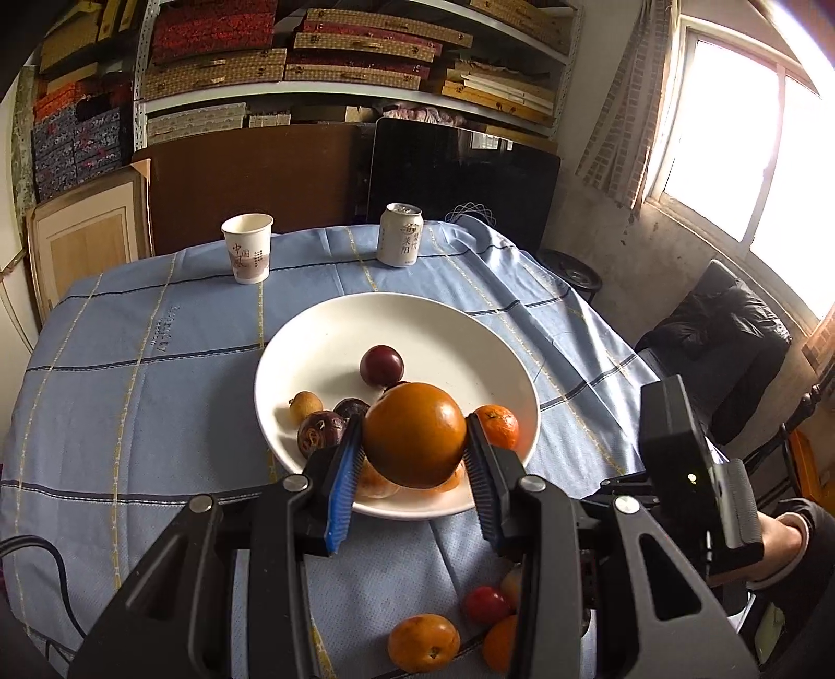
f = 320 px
Not the pixel distance, the real one: how far is the white plate at (312, 334) from the large orange fruit at (414, 433), in centimetres?
Answer:
24.4
What would you say the width of the large orange fruit at (414, 433) is, in centimetres?
Answer:
3.5
Guess how far the large orange fruit at (414, 433) is from the lens. Answer in centimetres.
Answer:
10.0
Checking: how far is the white plate at (312, 334) from my camera right now, in centimetres?
Answer:
31.8
